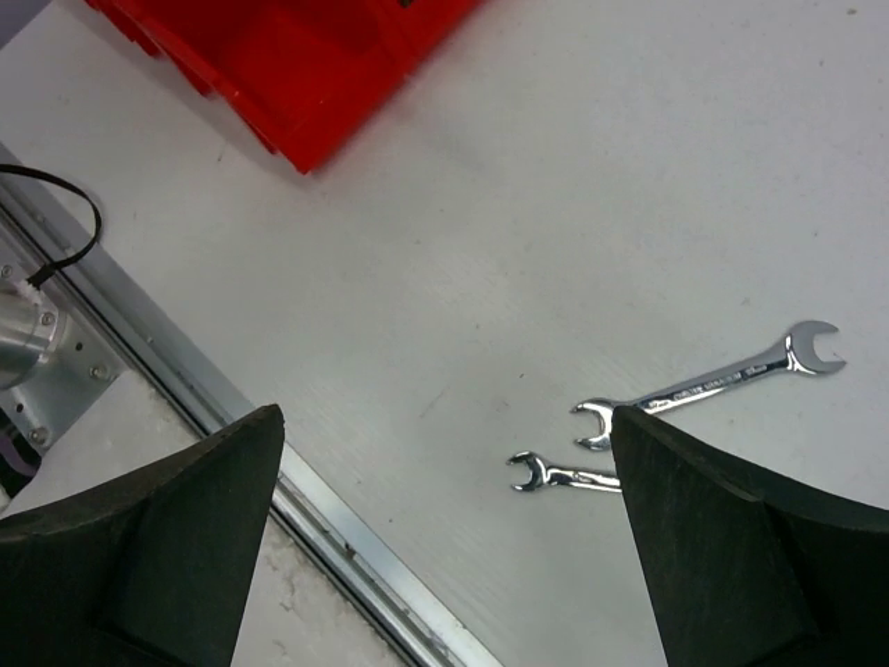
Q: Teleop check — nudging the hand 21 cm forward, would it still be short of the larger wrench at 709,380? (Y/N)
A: N.
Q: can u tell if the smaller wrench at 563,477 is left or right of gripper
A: Right.
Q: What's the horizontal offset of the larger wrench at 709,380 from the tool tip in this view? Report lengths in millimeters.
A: Right by 161 mm.
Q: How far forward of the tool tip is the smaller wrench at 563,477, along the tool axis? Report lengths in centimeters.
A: Approximately 7.6 cm.
